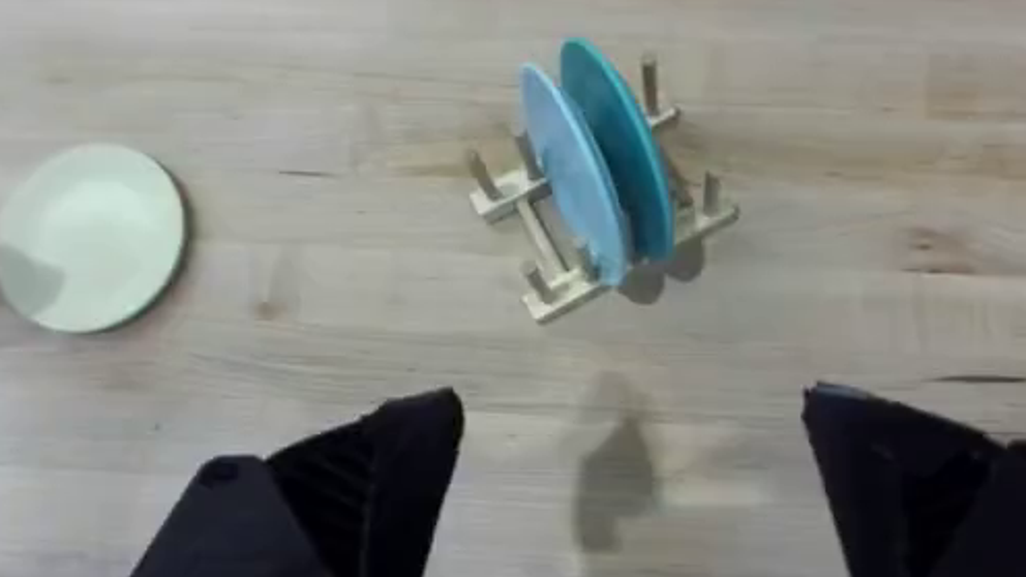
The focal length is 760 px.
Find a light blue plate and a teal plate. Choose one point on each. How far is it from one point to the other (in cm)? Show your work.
Light blue plate: at (569, 156), depth: about 34.8 cm
Teal plate: at (598, 89), depth: about 33.4 cm
Gap across the image: about 2.9 cm
Depth gap = 34.8 - 33.4 = 1.4 cm
Distance = sqrt(gap across the image^2 + depth gap^2) = sqrt(2.9^2 + 1.4^2) = 3.2 cm
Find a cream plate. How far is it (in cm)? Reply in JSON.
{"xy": [92, 228], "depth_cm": 45.2}
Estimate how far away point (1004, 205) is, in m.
0.421
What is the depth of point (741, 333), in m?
0.418
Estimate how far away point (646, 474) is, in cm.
40.9
